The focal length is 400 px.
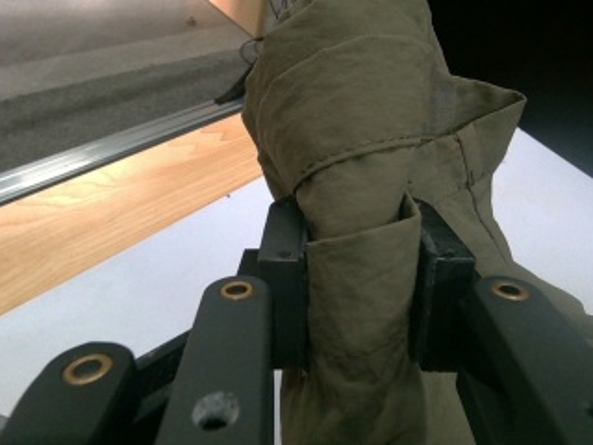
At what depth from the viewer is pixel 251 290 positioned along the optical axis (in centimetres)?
7.2

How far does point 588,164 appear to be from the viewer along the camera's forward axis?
66.2cm

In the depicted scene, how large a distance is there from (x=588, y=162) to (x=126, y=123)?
4.255 feet

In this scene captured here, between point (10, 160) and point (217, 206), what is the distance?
1.15m

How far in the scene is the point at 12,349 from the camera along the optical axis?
24.8cm

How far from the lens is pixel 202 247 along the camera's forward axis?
1.051ft

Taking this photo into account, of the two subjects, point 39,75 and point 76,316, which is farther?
point 39,75

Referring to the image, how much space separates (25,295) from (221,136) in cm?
23.3

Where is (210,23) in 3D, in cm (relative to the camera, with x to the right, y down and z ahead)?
(-39.7, -92.1, 186.2)

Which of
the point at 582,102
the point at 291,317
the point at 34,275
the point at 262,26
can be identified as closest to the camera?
the point at 291,317

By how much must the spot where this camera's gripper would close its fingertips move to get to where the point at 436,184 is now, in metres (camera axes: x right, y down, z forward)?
(0.039, -0.016, 0.037)

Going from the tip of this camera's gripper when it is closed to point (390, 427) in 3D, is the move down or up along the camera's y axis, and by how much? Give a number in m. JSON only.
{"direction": "down", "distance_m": 0.041}

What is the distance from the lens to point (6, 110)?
1.29m

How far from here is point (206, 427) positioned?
0.160 feet

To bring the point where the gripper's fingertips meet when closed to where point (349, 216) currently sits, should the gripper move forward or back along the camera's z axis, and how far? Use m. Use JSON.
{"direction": "back", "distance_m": 0.030}

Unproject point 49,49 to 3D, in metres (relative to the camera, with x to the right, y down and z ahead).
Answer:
(-0.925, -0.649, 1.516)

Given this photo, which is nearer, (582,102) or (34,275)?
(34,275)

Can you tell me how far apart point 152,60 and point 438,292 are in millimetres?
1764

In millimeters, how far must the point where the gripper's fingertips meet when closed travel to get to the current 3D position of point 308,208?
27

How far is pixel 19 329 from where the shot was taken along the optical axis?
256 millimetres

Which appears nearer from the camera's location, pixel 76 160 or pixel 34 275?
pixel 34 275

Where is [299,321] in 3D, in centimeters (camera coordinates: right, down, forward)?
(0.1, 2.0, 7.9)

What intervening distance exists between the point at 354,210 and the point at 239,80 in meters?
1.58

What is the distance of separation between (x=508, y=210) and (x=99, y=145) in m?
1.23

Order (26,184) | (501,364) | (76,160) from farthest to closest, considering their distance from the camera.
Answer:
(76,160)
(26,184)
(501,364)

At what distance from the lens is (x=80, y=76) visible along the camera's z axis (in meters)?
1.46

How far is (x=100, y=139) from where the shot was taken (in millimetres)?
1301
